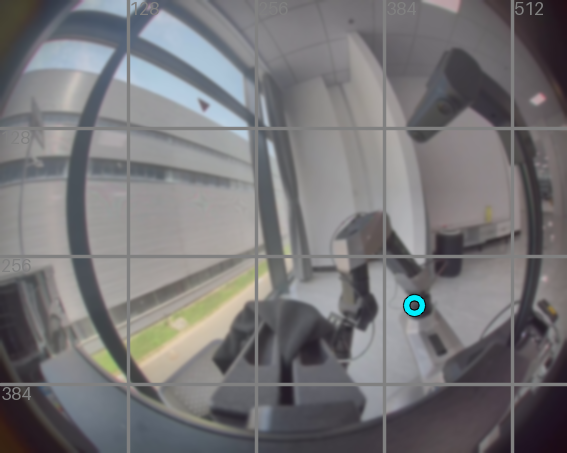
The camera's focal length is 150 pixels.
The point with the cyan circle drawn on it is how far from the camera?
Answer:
0.349 m
